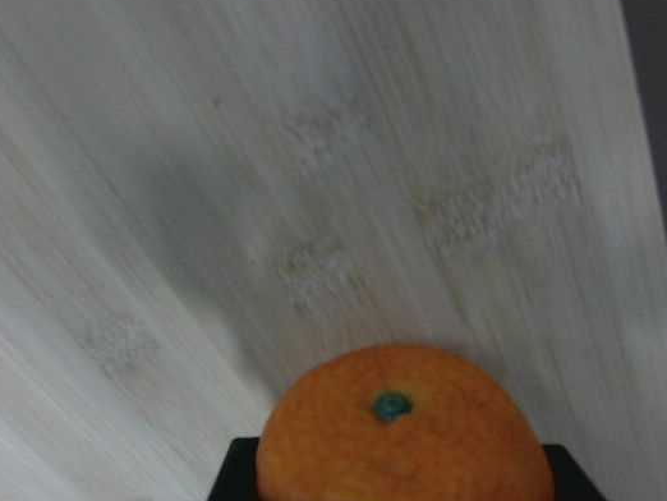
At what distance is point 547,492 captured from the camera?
0.118m

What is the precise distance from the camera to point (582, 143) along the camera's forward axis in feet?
0.430

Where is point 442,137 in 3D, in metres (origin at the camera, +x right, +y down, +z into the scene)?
(0.024, -0.025, 0.129)

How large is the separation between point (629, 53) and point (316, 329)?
9.5 centimetres

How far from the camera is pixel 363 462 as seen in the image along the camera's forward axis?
0.384 ft

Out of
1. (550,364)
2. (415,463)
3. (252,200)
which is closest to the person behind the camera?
(415,463)

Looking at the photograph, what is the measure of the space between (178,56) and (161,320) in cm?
6.6

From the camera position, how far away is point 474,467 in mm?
113

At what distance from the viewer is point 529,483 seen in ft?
0.378

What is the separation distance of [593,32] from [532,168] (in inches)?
1.17

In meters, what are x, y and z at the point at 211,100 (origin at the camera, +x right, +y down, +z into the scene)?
(-0.025, -0.031, 0.124)

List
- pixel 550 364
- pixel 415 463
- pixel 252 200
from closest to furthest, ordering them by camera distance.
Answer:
1. pixel 415 463
2. pixel 252 200
3. pixel 550 364

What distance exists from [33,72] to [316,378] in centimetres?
9.0

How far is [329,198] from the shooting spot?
5.33 inches

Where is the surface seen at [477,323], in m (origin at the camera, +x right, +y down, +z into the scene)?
(0.038, 0.019, 0.155)

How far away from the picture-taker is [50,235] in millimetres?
139

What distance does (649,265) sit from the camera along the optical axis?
14.8 cm

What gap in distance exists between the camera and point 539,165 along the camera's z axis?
133mm

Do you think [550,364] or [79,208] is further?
[550,364]

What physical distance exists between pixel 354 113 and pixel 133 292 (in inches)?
2.76

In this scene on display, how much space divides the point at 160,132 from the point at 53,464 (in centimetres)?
11.4

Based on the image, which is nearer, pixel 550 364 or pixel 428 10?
pixel 428 10

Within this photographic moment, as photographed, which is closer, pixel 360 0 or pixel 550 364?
pixel 360 0
